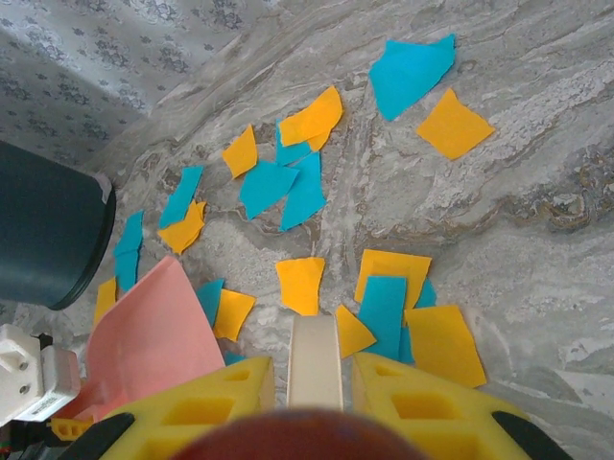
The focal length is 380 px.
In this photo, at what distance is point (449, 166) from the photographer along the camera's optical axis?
0.888 ft

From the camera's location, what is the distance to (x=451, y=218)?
257 mm

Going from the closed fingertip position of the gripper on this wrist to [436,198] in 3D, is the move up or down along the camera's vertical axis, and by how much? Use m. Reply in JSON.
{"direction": "up", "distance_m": 0.058}

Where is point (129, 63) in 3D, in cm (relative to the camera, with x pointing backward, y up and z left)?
(-56.4, 25.4, 27.1)

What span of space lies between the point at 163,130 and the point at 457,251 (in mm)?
497

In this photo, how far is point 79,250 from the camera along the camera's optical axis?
1.802 feet

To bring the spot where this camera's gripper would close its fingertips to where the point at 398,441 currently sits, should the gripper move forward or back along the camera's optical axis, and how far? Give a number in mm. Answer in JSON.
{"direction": "back", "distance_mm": 38}

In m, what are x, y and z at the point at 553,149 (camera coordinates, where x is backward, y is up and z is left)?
(-0.232, 0.051, -0.153)

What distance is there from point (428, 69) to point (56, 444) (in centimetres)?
43.5

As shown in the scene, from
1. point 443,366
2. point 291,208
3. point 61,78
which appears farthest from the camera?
point 61,78

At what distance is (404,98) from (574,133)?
0.131m

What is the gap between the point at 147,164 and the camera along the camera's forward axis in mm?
579

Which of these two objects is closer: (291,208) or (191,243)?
(291,208)

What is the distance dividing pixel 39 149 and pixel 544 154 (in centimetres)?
82.3

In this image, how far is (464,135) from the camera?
27.0 cm

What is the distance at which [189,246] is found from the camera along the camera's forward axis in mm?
437

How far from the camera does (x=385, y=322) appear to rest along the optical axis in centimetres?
26.0

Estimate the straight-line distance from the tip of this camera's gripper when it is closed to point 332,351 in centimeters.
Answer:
0.9

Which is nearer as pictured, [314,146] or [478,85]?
[478,85]

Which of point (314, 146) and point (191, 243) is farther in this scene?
point (191, 243)

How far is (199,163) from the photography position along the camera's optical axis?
485mm

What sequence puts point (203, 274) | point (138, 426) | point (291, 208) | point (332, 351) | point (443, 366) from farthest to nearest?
point (203, 274), point (291, 208), point (443, 366), point (332, 351), point (138, 426)

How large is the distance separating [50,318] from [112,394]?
33.9cm

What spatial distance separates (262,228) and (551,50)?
0.888ft

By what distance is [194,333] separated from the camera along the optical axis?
361 millimetres

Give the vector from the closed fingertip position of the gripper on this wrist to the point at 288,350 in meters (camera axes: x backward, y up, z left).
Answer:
(-0.212, -0.062, 0.017)

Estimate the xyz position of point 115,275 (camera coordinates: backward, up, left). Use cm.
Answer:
(-52.5, -6.4, 27.1)
